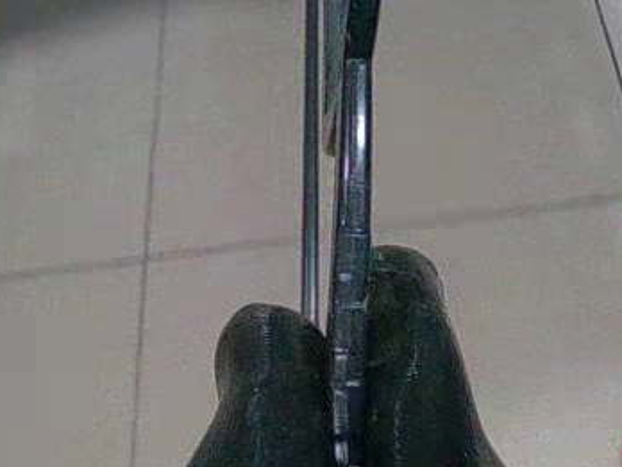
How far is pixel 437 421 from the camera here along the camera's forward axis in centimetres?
6.7

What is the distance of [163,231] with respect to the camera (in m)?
0.85

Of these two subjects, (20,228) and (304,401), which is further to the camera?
(20,228)

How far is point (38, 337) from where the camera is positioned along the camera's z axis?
0.82 metres

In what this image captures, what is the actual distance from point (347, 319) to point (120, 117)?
0.91m

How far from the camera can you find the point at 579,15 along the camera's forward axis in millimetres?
885

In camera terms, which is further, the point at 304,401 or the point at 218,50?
the point at 218,50

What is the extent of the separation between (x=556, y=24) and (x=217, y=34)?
41.2 cm

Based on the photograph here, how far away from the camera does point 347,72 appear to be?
0.306ft

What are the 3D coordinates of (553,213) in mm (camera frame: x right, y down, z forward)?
(251, -19, 780)

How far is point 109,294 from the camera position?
82.7cm

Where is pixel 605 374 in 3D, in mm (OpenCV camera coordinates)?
(276, 134, 696)

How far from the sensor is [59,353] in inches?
31.61

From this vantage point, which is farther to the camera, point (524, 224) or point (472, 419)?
point (524, 224)

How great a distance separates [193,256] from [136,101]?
241 millimetres

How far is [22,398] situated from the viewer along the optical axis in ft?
2.58
